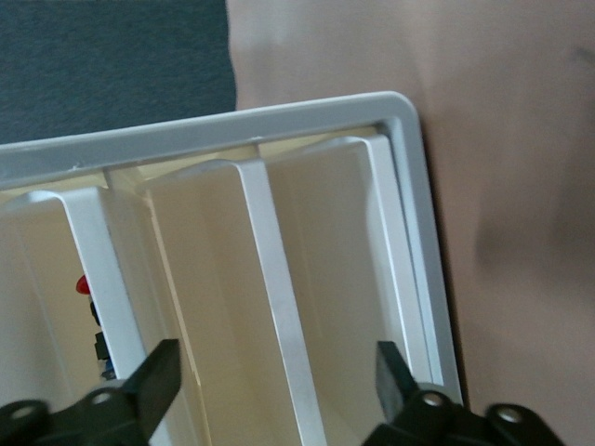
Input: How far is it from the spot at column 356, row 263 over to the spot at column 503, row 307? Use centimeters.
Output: approx 10.1cm
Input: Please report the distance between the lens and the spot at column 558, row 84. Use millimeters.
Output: 120mm, roughly.
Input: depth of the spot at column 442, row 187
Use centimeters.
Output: Its depth is about 18.0cm.
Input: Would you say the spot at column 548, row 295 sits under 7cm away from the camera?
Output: no
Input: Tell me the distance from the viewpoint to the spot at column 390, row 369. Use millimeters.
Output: 127mm from the camera.
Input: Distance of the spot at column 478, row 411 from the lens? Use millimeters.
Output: The camera is 191mm from the spot at column 478, row 411.
